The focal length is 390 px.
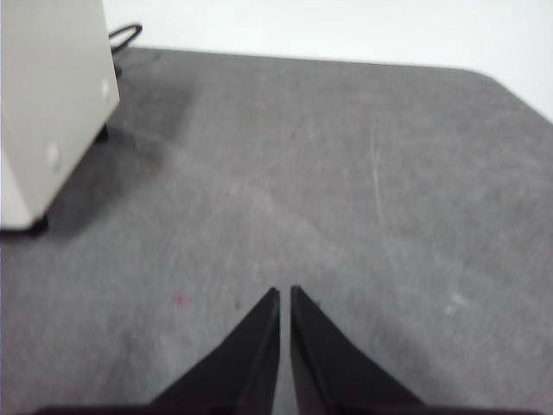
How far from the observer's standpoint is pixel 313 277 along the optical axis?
0.277m

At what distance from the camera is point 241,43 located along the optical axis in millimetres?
657

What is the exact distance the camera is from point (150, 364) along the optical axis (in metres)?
0.216

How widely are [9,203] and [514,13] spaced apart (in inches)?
29.26

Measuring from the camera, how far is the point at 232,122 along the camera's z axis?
0.457 meters

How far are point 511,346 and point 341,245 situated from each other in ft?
0.422

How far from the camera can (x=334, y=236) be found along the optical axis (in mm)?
315

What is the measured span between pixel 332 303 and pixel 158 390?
117 millimetres

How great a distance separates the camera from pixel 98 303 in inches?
9.59

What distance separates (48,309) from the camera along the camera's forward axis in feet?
0.776

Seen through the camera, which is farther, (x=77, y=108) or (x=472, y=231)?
(x=472, y=231)

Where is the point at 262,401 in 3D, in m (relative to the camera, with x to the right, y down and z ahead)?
(-0.005, 0.044, 0.088)

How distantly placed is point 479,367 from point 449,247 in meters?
0.105

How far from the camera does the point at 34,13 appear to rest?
0.237 meters

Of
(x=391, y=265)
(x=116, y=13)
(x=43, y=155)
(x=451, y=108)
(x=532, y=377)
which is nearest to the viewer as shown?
(x=532, y=377)

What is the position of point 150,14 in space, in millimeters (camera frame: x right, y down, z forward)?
(-210, -304, 620)

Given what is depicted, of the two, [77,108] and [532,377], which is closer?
[532,377]
